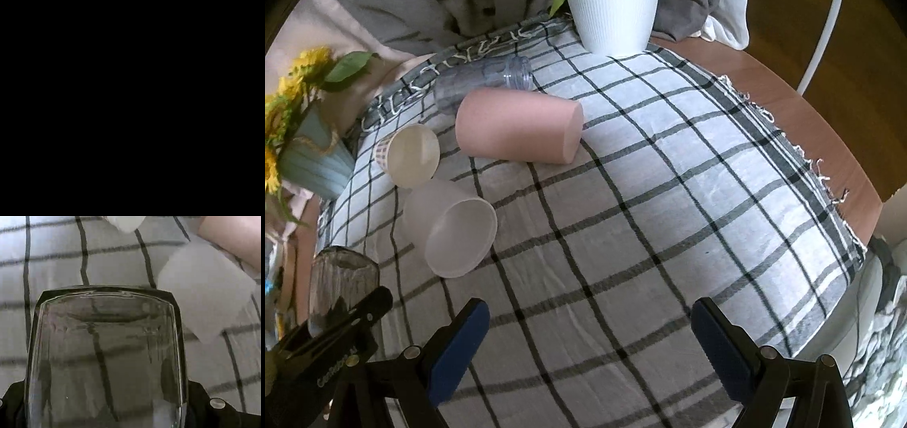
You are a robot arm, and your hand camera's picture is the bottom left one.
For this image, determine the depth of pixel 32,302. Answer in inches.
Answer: 7.2
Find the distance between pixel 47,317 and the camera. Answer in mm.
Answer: 78
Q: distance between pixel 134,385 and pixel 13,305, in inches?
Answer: 6.1
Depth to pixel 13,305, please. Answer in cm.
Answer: 17.8
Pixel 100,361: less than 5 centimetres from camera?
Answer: Nope
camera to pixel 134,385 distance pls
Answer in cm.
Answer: 7.6
